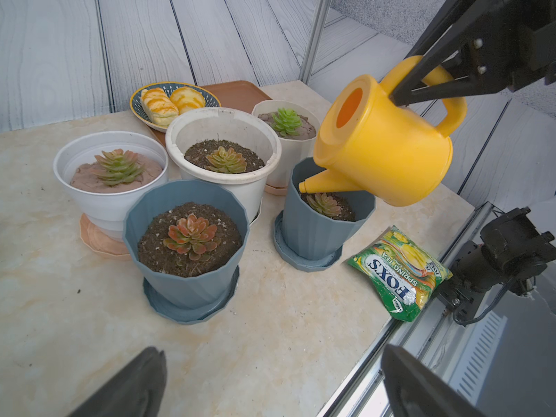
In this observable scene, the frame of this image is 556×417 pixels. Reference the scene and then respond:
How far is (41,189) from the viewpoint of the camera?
1.236 ft

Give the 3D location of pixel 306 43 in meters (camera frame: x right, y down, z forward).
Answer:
(0.101, -0.551, 0.874)

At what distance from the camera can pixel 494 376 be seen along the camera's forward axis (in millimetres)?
366

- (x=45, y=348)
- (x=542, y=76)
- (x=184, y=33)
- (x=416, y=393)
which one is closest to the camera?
(x=416, y=393)

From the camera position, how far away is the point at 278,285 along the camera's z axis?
1.221ft

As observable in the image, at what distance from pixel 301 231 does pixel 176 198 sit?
7.10 inches

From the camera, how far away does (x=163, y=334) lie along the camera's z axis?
291mm

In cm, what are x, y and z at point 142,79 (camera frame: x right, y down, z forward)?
(-32.8, -29.0, 56.3)

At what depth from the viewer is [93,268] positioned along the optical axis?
320 mm

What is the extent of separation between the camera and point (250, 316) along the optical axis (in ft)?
1.087

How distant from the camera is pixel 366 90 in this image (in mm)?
233

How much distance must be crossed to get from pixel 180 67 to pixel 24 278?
0.540 metres

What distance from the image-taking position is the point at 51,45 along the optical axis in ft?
1.415

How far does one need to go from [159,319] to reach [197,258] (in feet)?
0.387

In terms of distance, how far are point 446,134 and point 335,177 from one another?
115 millimetres

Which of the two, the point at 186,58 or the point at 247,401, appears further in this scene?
the point at 186,58

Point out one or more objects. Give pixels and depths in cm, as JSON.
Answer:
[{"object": "succulent", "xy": [324, 204], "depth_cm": 37.9}, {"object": "blue pot", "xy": [318, 235], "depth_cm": 33.6}]

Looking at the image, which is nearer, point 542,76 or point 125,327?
point 542,76
